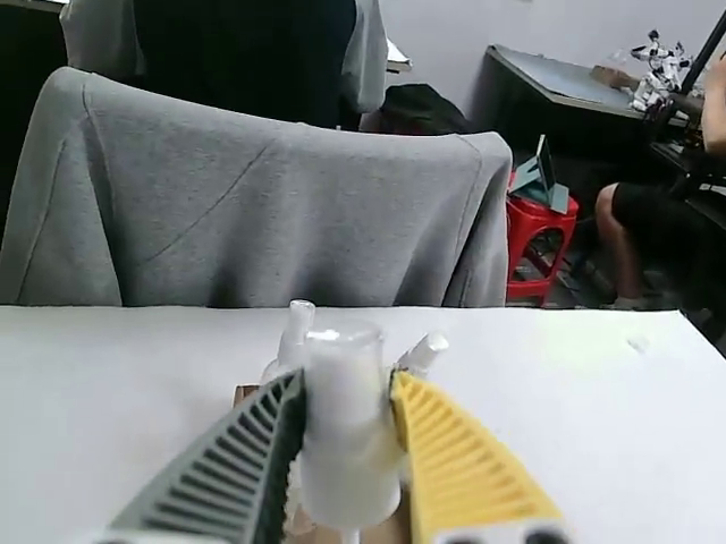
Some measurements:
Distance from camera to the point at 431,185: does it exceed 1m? No
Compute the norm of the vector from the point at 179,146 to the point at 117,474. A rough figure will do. Around 0.27m
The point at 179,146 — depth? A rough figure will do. Around 0.45m
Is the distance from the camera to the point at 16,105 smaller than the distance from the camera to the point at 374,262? No
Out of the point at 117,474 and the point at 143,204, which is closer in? The point at 117,474
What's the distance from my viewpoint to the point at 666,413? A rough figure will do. Around 0.55m
